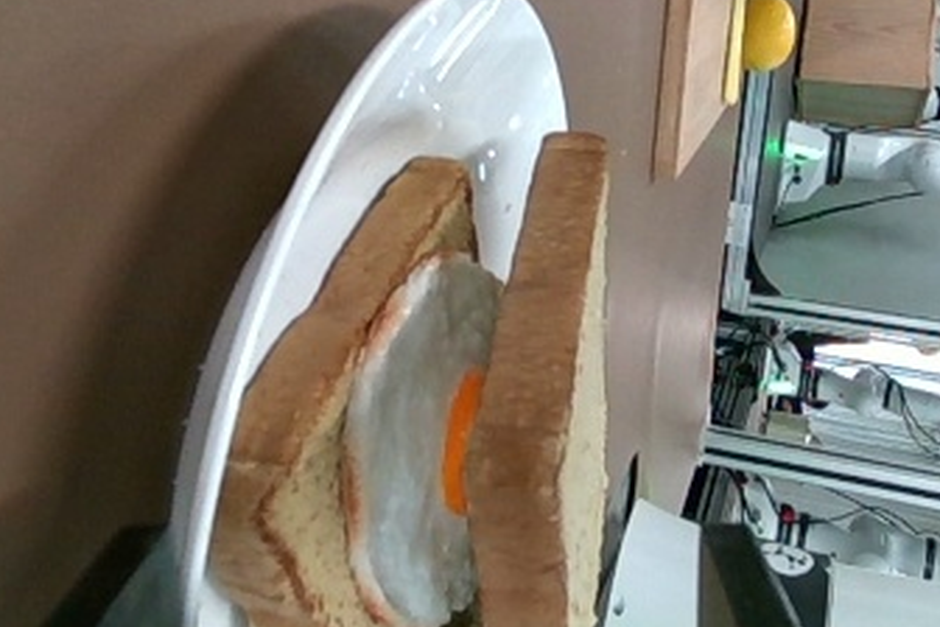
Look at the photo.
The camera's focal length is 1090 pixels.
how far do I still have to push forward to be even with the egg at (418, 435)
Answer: Approximately 4.4 centimeters.
